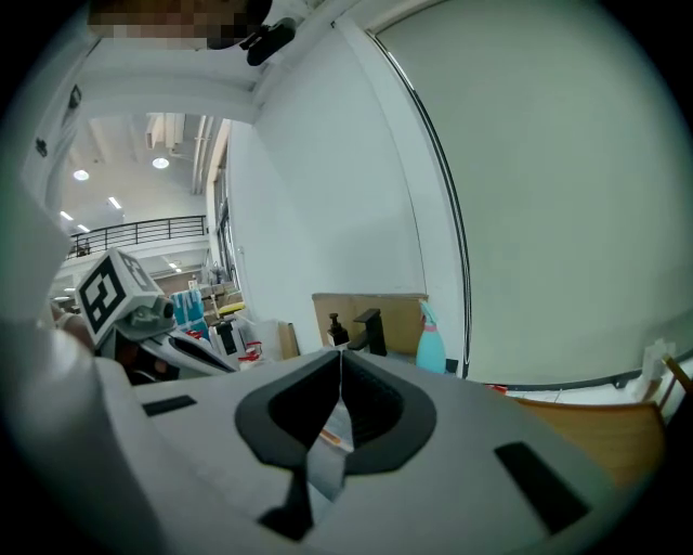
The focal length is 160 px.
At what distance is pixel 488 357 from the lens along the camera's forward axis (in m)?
0.532

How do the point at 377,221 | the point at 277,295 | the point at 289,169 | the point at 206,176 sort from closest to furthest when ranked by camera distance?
1. the point at 377,221
2. the point at 289,169
3. the point at 277,295
4. the point at 206,176

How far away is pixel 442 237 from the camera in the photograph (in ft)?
1.370

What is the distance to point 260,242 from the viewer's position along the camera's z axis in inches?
50.24

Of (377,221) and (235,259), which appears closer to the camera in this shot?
(377,221)

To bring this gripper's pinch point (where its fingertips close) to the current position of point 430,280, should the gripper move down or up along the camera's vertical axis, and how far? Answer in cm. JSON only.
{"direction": "up", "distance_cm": 3.5}

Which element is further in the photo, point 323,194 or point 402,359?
point 323,194

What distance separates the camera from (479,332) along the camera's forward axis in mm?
557

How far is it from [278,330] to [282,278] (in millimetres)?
439

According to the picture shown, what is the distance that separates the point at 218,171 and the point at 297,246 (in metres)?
5.137

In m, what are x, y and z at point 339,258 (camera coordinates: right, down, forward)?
(-0.032, -0.069, 0.718)

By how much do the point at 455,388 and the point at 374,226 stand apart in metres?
0.572

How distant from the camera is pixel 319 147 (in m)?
0.681

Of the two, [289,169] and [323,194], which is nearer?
[323,194]

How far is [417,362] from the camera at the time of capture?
1.331 feet

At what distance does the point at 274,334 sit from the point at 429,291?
3.848ft

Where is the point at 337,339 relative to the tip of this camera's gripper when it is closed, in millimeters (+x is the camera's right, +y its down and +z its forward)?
(-30, 209, 519)

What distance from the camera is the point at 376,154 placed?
20.20 inches

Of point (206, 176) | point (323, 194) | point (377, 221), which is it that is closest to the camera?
point (377, 221)

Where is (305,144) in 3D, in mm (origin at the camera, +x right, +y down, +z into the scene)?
(-221, -703, 740)

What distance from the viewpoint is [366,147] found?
531 mm

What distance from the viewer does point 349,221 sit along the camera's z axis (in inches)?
25.55

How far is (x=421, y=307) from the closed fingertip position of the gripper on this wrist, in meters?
0.371

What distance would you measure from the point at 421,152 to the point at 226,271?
440.4cm

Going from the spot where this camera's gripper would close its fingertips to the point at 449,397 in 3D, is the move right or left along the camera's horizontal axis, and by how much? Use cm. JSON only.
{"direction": "right", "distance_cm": 5.0}

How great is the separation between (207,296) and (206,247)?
9.907 ft

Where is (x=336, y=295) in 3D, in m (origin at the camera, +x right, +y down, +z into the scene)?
(-0.048, 0.098, 0.743)
